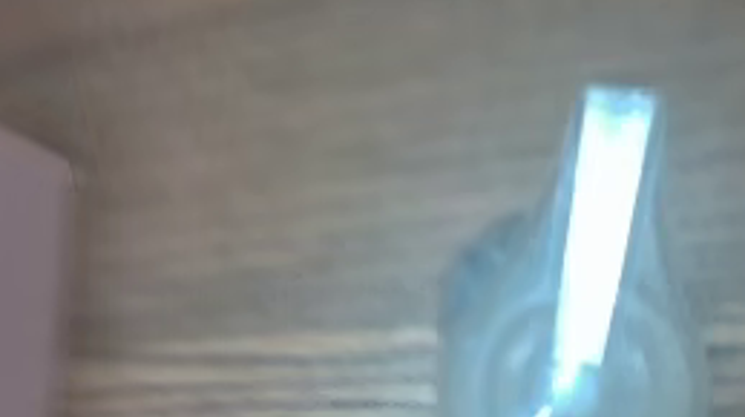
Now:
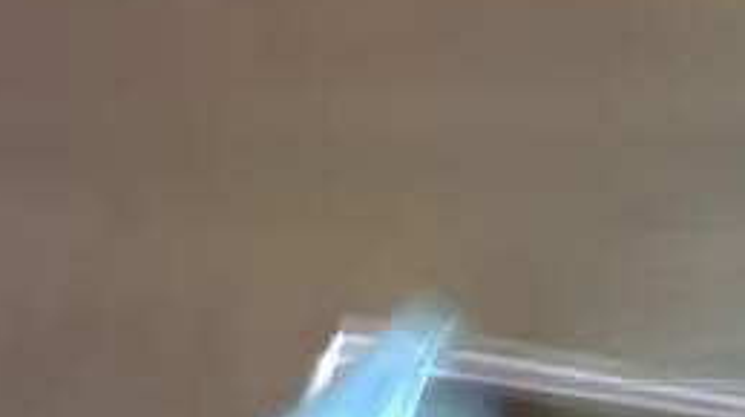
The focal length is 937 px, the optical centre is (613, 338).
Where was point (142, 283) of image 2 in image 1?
out of view
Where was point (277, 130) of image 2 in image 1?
out of view
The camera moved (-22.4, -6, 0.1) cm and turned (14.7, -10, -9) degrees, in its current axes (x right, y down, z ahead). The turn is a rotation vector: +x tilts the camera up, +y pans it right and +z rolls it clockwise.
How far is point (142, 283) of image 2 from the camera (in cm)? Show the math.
Same point in image 1: out of view, so can't triangulate
Depth: about 39.2 cm
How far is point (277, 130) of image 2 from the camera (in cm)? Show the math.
Same point in image 1: out of view, so can't triangulate
Depth: about 41.3 cm
